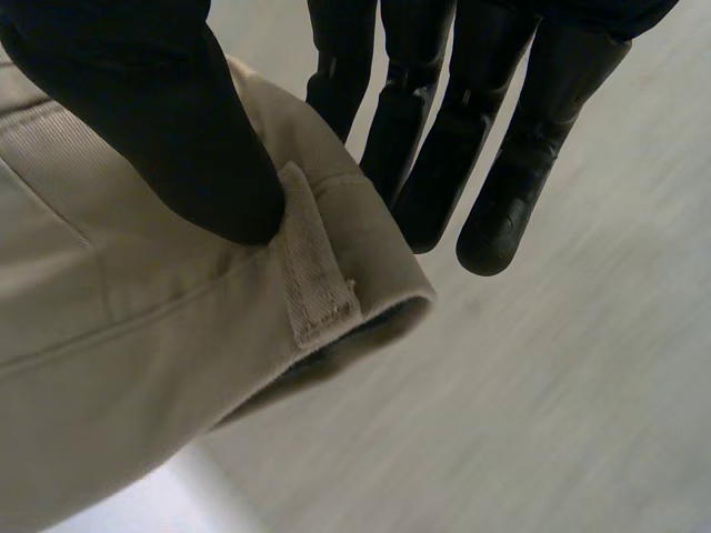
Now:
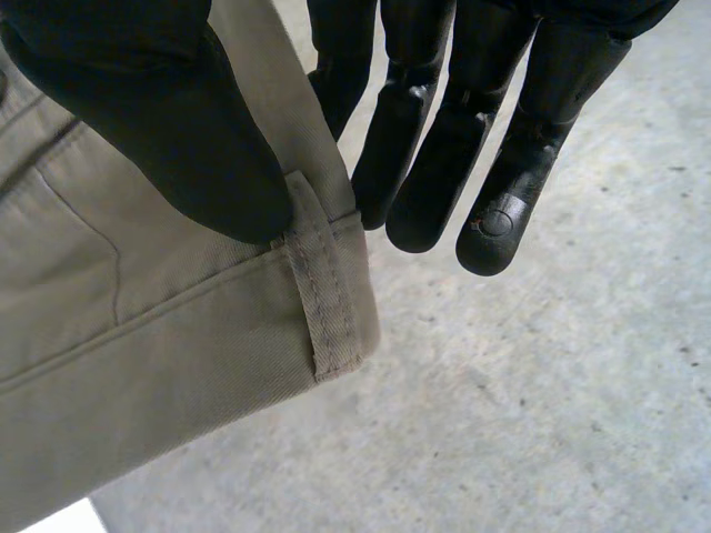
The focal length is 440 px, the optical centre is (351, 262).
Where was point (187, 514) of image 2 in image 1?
[304, 455]
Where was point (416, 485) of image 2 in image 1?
[592, 387]
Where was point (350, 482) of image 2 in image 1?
[502, 393]
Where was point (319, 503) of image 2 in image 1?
[466, 424]
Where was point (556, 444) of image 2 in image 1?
out of view
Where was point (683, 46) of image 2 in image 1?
out of view
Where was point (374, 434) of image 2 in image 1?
[524, 331]
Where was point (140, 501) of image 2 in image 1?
[246, 445]
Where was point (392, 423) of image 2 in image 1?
[545, 314]
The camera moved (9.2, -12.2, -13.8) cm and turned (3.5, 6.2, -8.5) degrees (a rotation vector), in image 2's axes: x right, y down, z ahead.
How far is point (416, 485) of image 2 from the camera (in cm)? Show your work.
Match in image 1: (592, 387)
Lens distortion: small
With the camera's turn undone = (592, 387) rotated by (-3.5, -6.2, 8.5) degrees = (516, 440)
Parallax in x = 516 - 416 = 100 px
Pixels from centre = 516 - 351 = 165 px
Depth = (focal length * move right - pixels from centre * move ahead) / parallax = (440 * 9.2 - 165 * (-13.8)) / 100 = (4048 - (-2277)) / 100 = 6325 / 100 = 63.2 cm
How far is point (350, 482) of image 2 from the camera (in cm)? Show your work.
Match in image 1: (502, 393)
Lens distortion: small
With the camera's turn undone = (502, 393) rotated by (-3.5, -6.2, 8.5) degrees = (431, 436)
Parallax in x = 431 - 350 = 81 px
Pixels from centre = 431 - 351 = 80 px
Depth = (focal length * move right - pixels from centre * move ahead) / parallax = (440 * 9.2 - 80 * (-13.8)) / 81 = (4048 - (-1104)) / 81 = 5152 / 81 = 63.6 cm
